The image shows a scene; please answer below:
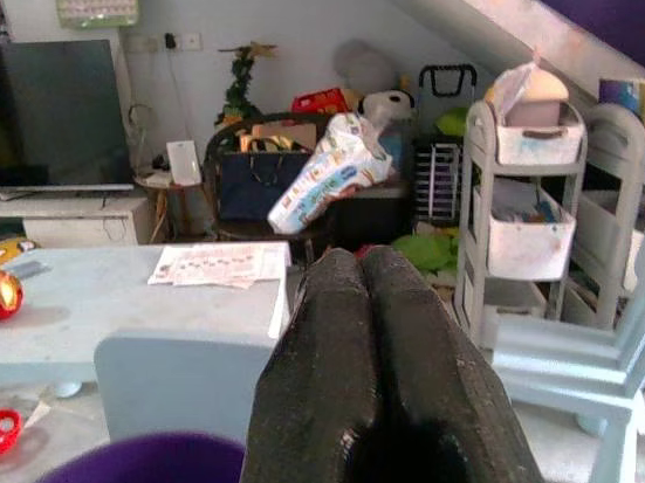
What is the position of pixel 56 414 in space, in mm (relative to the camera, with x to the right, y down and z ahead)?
(-741, 483, 1312)

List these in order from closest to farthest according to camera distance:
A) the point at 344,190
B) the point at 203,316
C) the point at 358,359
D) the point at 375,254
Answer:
the point at 358,359
the point at 375,254
the point at 203,316
the point at 344,190

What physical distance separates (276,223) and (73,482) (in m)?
1.063

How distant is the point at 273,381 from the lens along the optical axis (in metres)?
0.063

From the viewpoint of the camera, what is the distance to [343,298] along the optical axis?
71mm

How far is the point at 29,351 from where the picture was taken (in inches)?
33.53

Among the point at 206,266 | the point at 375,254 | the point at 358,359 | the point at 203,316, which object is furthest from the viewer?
the point at 206,266

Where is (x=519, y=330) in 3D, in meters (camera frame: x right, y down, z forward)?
(0.477, 0.216, 1.156)

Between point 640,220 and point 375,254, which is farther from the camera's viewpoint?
point 640,220

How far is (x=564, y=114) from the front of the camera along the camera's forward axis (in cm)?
125.4

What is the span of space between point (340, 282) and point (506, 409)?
0.096ft

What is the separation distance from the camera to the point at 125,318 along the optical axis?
0.931 meters

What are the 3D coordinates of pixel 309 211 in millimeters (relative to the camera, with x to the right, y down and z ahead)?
(-40, -93, 1448)

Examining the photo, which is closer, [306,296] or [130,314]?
[306,296]

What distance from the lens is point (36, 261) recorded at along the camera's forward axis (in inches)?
45.17

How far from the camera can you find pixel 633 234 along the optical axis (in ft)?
3.778

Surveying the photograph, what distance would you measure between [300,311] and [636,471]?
1372 mm

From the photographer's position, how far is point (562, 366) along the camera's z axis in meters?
1.028

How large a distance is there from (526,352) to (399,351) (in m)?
1.133

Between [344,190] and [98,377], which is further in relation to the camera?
[344,190]

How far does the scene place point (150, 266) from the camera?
3.735 ft

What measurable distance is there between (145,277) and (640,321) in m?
1.068

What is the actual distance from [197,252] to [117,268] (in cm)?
19.0
